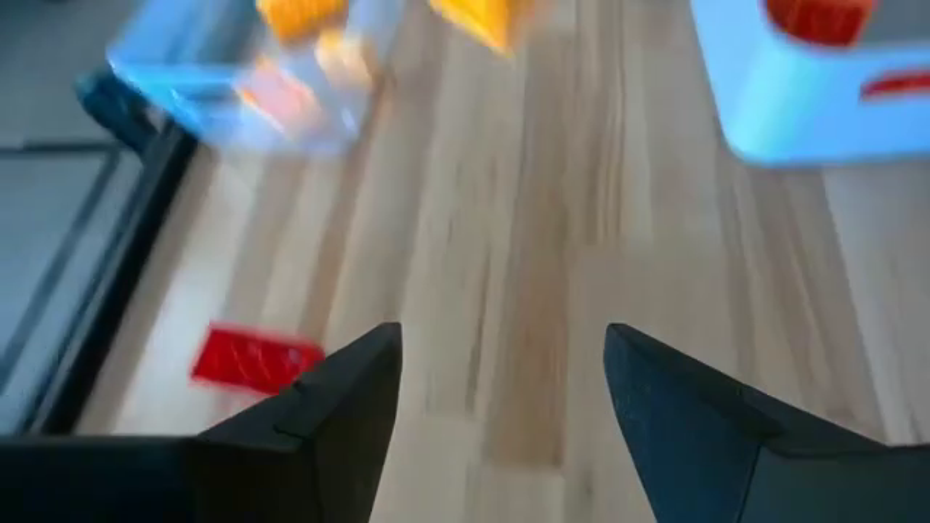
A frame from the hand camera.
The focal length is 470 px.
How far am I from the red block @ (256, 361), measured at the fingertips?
Around 19.1 cm to the red block @ (256, 361).

